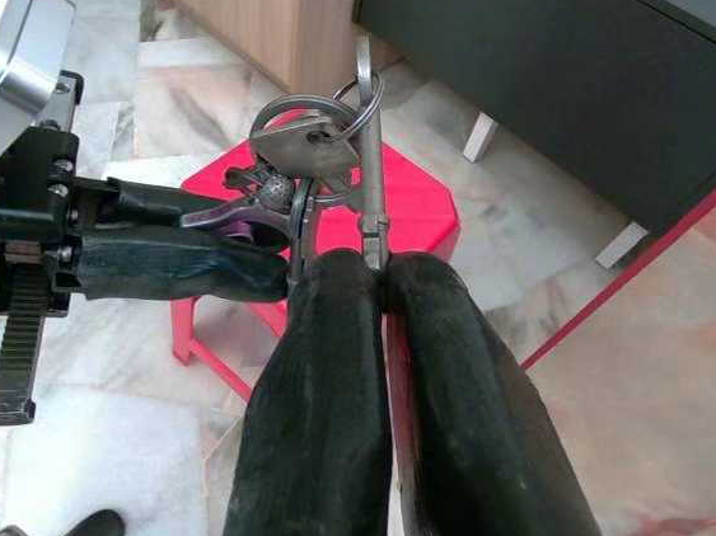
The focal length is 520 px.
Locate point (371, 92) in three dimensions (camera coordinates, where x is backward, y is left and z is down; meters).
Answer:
(-0.109, -0.003, -0.038)

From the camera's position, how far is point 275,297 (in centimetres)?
15.4

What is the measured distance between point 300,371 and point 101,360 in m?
0.915

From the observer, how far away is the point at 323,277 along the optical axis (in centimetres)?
7.7

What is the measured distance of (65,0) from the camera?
0.355 feet

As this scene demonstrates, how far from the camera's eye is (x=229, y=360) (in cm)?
89.2

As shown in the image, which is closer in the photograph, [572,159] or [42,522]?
[42,522]

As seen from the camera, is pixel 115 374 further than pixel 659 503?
Yes

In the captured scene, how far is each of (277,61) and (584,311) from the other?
976mm

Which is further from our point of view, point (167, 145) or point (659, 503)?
point (167, 145)

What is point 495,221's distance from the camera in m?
1.111

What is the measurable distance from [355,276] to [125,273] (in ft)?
0.310

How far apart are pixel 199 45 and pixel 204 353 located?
0.867m

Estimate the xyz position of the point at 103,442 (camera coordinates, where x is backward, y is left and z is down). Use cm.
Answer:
(-80.1, 39.5, 27.1)

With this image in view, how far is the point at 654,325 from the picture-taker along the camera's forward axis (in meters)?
0.260

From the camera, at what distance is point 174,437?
81.8 centimetres

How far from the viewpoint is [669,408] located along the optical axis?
0.289 m
